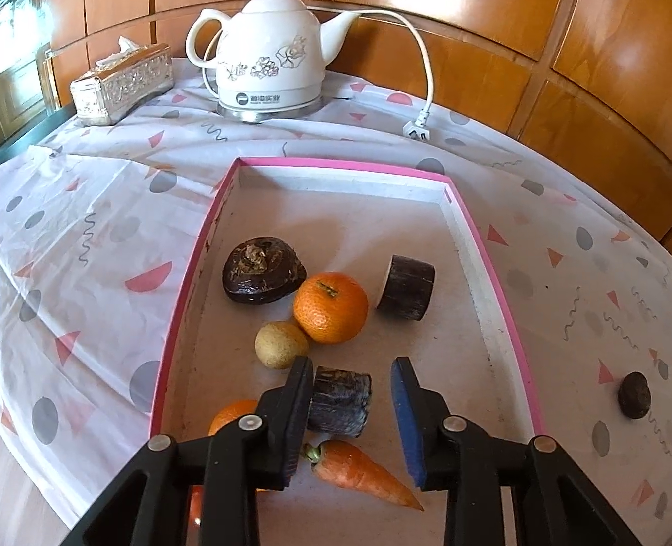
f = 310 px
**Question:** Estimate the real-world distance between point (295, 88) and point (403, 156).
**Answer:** 0.171 meters

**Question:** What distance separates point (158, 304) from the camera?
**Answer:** 0.174 meters

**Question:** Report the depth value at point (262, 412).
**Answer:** 0.078 meters

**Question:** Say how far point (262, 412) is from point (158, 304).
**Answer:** 0.136 meters

